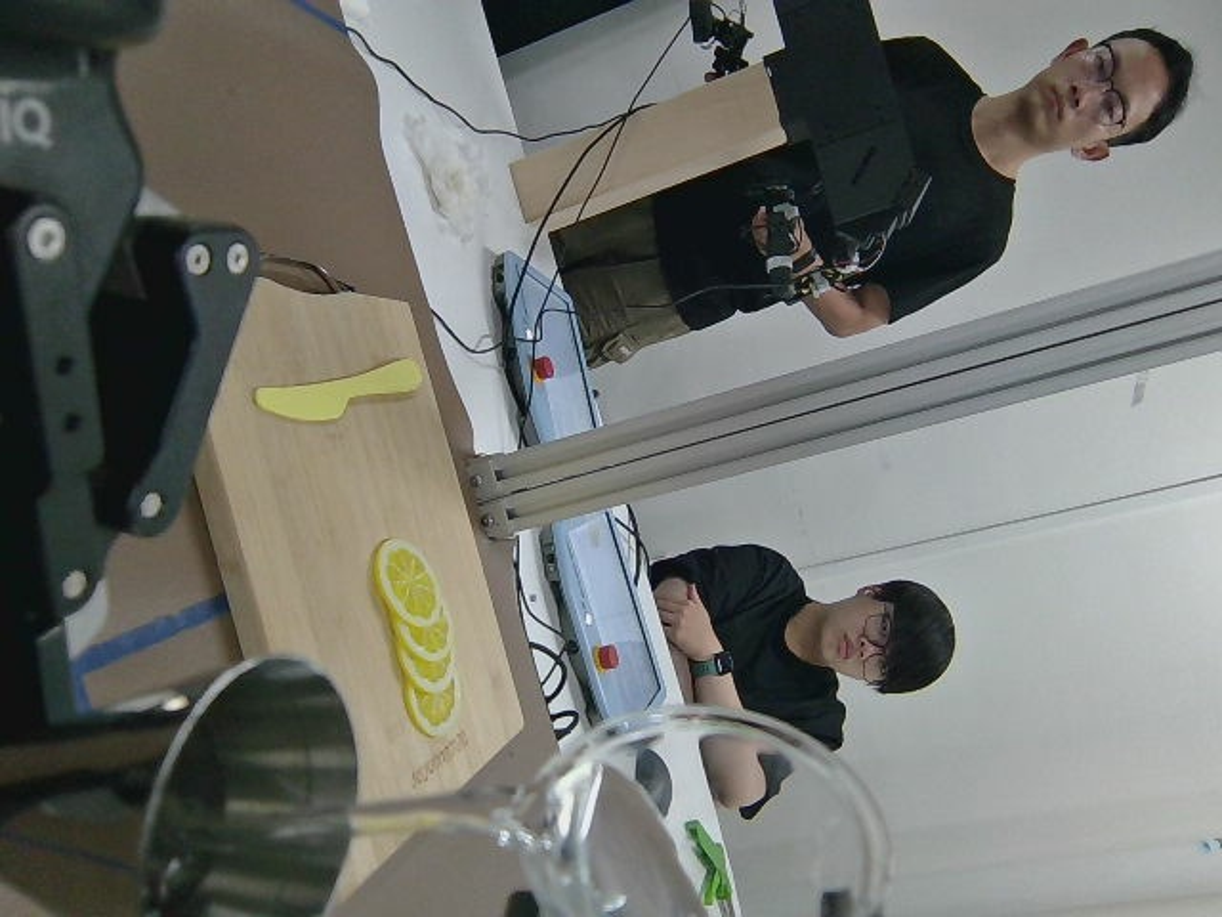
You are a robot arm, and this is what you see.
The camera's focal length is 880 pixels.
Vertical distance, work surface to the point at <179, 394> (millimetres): 223
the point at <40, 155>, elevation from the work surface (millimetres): 242
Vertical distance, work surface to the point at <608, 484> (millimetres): 110
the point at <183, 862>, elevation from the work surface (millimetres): 188
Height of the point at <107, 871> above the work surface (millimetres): 195
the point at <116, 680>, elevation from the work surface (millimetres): 0
